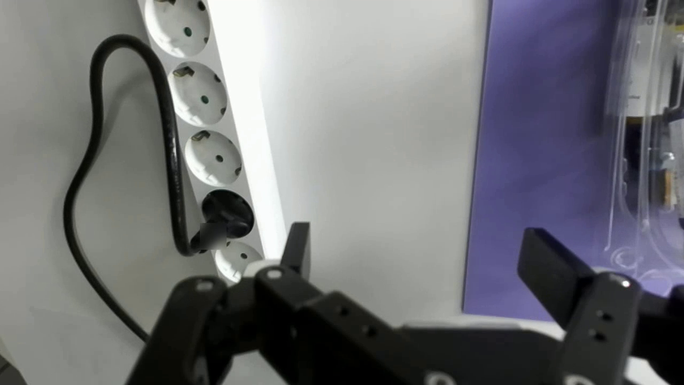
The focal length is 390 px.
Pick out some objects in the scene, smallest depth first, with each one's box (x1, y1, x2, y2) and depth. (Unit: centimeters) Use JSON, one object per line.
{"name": "clear plastic container", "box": [603, 0, 684, 295], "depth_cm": 20.8}
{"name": "black power cable", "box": [63, 35, 214, 341], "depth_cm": 21.1}
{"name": "white power strip", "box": [138, 0, 286, 283], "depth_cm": 22.8}
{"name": "purple mat", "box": [463, 0, 619, 320], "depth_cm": 25.5}

